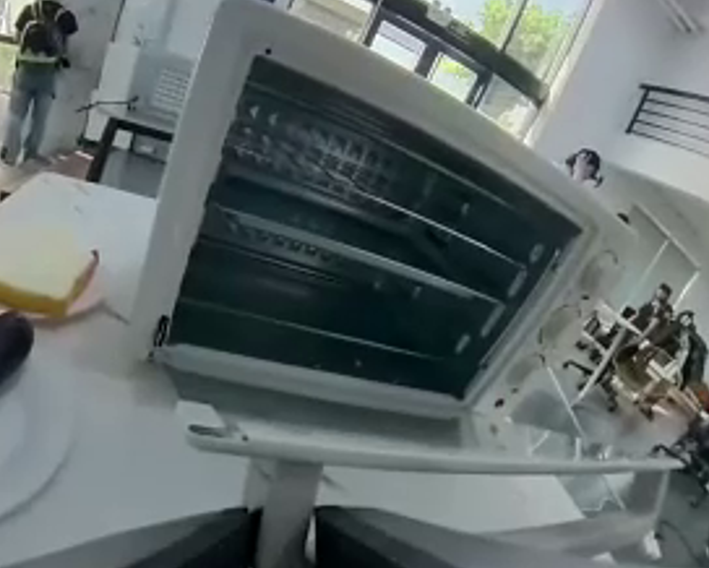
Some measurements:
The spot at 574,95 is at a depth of 4.801 meters.
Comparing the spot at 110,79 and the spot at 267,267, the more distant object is the spot at 110,79.
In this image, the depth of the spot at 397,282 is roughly 0.348 meters.
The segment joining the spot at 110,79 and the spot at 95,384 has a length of 4.397 meters.
